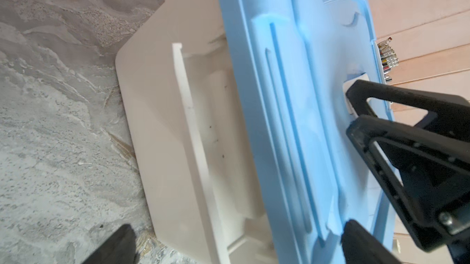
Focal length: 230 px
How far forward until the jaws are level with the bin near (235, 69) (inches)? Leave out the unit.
1.4
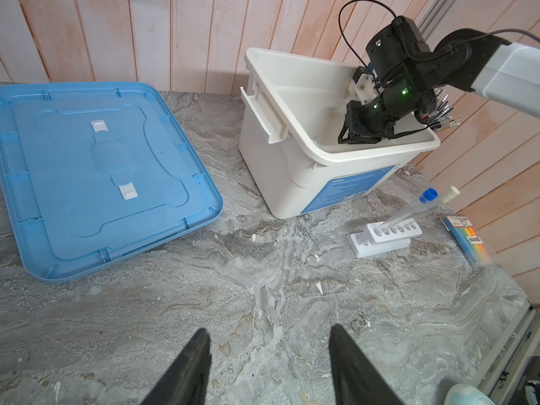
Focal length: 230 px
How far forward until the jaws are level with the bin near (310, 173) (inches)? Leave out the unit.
8.9
